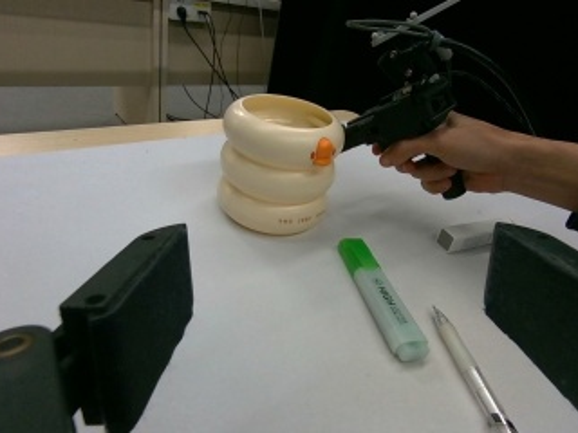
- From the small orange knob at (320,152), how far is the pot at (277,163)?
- 0.034 m.
